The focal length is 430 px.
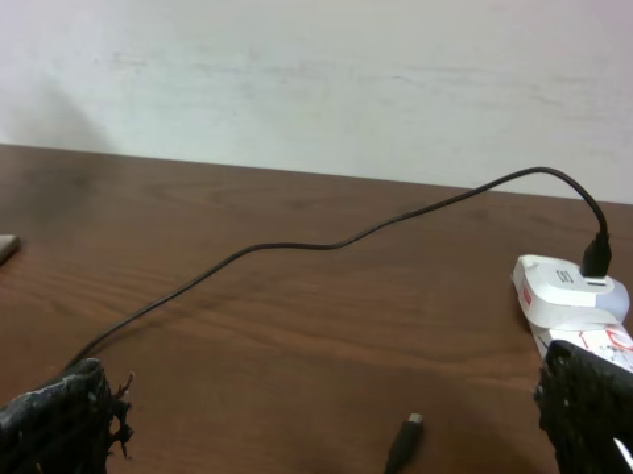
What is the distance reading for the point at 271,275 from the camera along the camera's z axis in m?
0.41

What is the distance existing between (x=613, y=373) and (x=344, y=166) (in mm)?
550

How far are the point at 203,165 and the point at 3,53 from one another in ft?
1.10

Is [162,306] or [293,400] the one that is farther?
[162,306]

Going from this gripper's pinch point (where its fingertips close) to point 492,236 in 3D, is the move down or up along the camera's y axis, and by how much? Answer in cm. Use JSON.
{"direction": "up", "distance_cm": 3.5}

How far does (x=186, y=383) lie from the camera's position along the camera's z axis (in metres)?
0.30

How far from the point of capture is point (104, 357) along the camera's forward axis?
0.32 meters

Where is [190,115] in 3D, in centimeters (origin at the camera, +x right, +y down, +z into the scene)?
(-18.3, -17.7, 61.6)

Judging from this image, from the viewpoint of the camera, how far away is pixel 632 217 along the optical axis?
53.2 centimetres

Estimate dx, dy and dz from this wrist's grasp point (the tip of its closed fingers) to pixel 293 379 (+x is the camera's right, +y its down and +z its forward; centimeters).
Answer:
(-1.6, 6.7, 21.0)

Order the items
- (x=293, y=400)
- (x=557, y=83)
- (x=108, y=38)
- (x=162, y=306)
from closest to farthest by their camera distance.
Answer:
(x=293, y=400), (x=162, y=306), (x=557, y=83), (x=108, y=38)

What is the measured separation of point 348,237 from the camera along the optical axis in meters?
0.48

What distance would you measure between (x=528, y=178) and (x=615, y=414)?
57.1 centimetres

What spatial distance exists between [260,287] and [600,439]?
332mm

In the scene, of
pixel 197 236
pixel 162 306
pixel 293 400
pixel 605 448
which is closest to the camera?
pixel 605 448

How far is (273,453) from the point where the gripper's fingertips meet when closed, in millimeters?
190

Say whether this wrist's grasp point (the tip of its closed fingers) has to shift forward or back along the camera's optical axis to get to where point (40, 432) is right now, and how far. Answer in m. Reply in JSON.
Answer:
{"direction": "back", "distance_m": 0.024}

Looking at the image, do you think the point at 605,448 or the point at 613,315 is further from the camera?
the point at 613,315

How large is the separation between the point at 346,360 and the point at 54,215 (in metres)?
0.40

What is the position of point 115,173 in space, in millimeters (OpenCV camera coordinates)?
(-292, -93, 616)

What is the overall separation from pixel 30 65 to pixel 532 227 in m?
0.73

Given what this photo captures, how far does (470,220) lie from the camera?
20.31 inches

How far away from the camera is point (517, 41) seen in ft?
1.61

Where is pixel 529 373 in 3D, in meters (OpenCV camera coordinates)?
(0.156, 0.100, 0.312)

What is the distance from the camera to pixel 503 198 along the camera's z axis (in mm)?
573

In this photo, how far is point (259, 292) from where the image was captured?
0.39 m

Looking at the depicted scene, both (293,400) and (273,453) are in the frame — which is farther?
(293,400)
